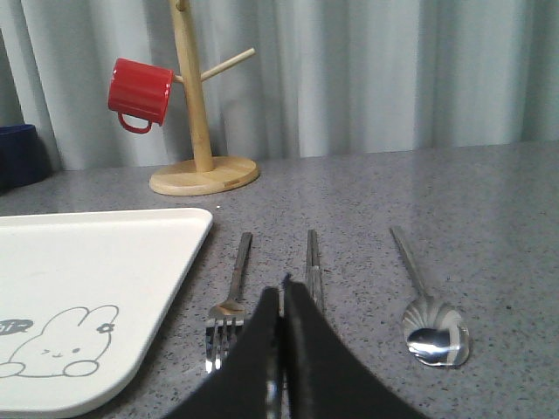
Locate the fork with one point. (232,292)
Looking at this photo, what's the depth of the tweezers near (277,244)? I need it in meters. not in frame
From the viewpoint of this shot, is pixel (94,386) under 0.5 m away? yes
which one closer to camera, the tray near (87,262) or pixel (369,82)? the tray near (87,262)
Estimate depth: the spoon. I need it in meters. 0.269 m
